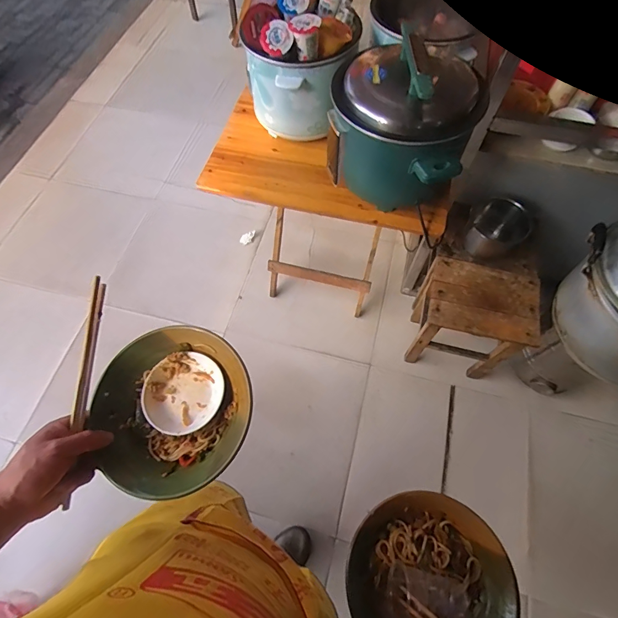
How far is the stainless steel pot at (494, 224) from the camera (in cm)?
117.5
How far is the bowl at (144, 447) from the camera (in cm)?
45.7
